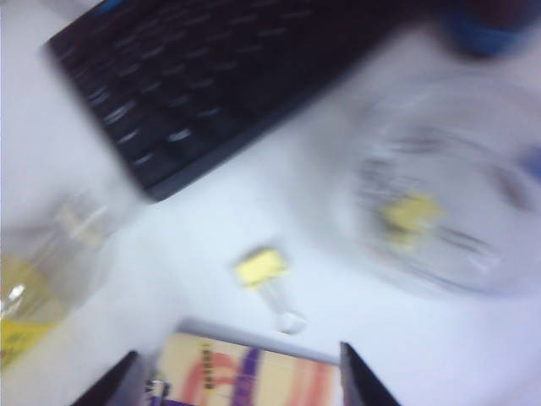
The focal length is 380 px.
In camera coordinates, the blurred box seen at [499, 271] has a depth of 8 inches.
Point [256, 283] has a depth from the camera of 9 inches.
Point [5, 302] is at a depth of 8 inches.
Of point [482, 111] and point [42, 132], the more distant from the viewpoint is point [42, 132].
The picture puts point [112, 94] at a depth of 10 inches.
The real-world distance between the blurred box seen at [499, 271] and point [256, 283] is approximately 5 inches.
